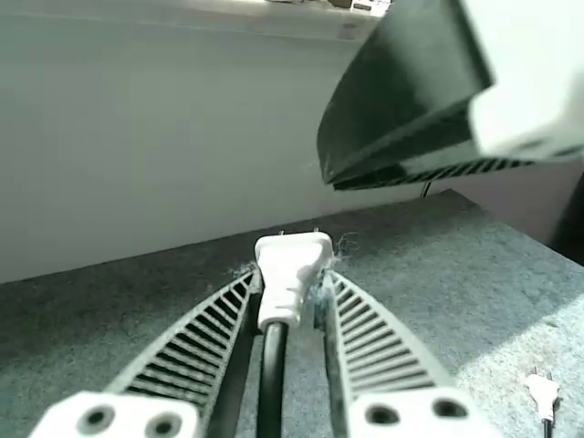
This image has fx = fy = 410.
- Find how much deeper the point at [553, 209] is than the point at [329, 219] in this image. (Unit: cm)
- The point at [553, 209] is farther by 43.9 cm.
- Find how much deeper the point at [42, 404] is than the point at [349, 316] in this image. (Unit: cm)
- The point at [42, 404] is farther by 18.6 cm.
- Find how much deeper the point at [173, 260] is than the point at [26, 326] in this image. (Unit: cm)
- The point at [173, 260] is farther by 10.5 cm.
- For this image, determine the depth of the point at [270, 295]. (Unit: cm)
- Close to 12.3 cm.
